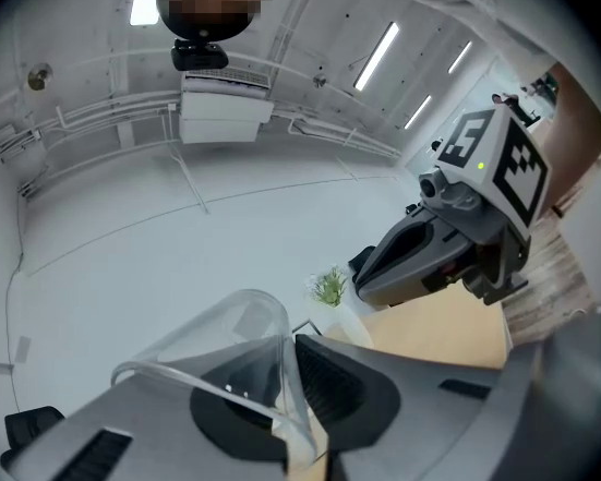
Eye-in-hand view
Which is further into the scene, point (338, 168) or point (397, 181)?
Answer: Point (397, 181) is further away.
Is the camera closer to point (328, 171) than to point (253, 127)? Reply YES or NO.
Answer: NO.
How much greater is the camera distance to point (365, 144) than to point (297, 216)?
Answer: It's 1.50 meters deeper.
